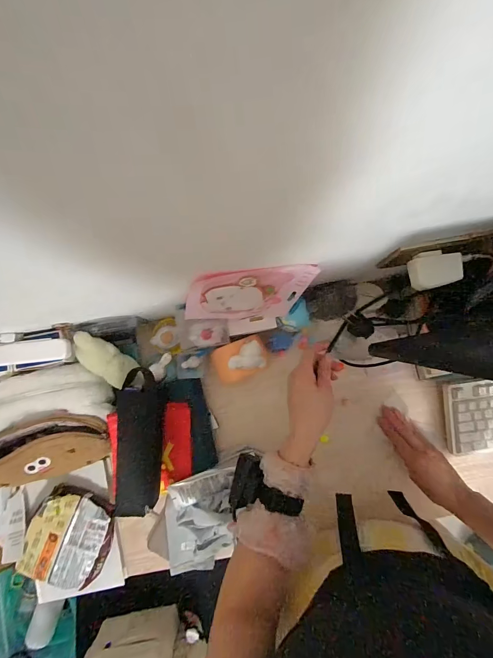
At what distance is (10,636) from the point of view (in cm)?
106.5

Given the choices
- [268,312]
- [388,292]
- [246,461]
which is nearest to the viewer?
[246,461]

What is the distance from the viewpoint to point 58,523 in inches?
21.00

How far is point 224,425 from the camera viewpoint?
0.610 m

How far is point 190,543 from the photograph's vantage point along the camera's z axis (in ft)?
1.903

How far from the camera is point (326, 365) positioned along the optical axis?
48.9cm

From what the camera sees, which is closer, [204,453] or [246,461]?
[246,461]

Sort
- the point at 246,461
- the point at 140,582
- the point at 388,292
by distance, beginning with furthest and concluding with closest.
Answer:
1. the point at 140,582
2. the point at 388,292
3. the point at 246,461

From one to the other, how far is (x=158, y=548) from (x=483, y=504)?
1.764 feet

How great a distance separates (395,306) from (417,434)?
23.0 cm

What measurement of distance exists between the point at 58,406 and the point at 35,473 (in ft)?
0.384

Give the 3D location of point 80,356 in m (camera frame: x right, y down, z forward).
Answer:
(-0.262, 0.043, 0.519)

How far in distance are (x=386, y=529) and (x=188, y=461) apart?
32.5 cm

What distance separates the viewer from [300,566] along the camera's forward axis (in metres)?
0.405

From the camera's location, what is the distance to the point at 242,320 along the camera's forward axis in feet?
1.795

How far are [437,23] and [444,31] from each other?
0.018 m

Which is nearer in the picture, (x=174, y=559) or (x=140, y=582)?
(x=174, y=559)

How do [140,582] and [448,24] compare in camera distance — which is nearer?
[448,24]

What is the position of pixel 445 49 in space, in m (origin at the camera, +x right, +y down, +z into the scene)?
(0.353, -0.495, 0.583)

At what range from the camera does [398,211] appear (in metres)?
0.786

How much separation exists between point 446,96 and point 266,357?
0.600 meters

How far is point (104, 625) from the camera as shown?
2.655 feet

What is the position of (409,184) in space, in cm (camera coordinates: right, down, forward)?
(36.6, -32.5, 73.7)
